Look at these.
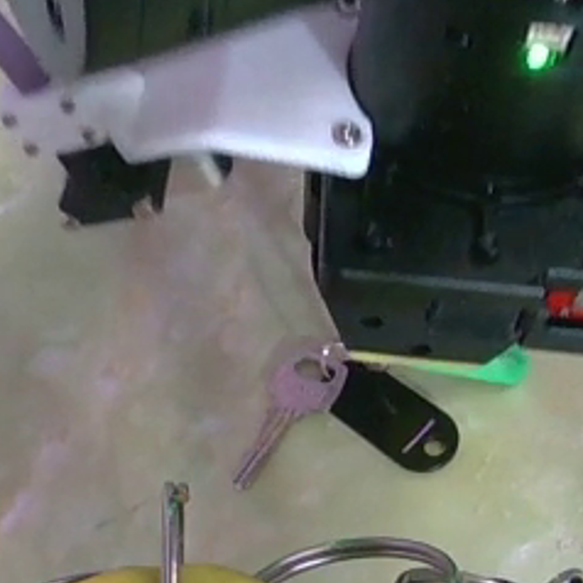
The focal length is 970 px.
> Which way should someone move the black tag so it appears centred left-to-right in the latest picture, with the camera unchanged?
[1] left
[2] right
1
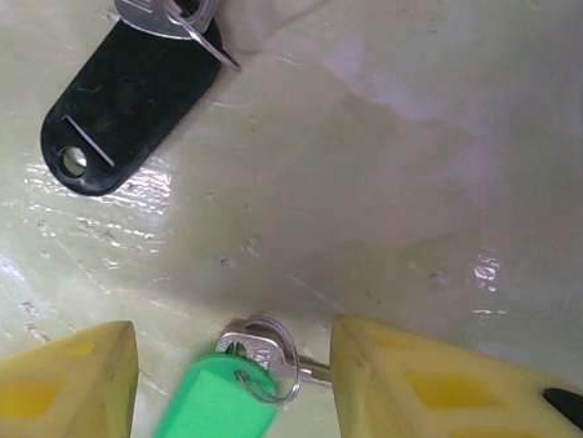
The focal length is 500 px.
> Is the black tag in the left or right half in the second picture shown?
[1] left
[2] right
1
